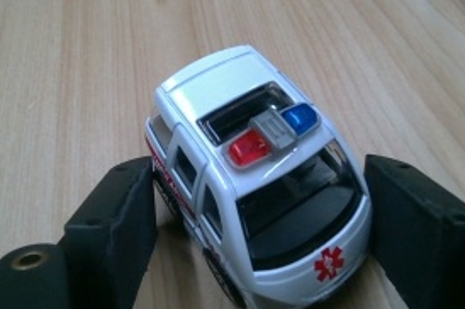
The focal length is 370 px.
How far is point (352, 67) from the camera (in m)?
0.14
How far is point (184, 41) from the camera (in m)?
0.15
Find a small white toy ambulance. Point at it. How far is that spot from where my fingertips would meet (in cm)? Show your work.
Where the fingertips would meet: pixel (255, 184), depth ≈ 11.2 cm
Small white toy ambulance: pixel (260, 182), depth ≈ 8.2 cm
Forward = object depth - fingertip depth = 8.2 - 11.2 = -3.0 cm
Right of the fingertips ≈ -0.1 cm
Down from the fingertips ≈ -0.3 cm
Straight-line distance = √(forward² + right² + down²) = √((-3.0)² + (-0.1)² + (-0.3)²) = 3.0 cm
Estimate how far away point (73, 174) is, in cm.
11.6
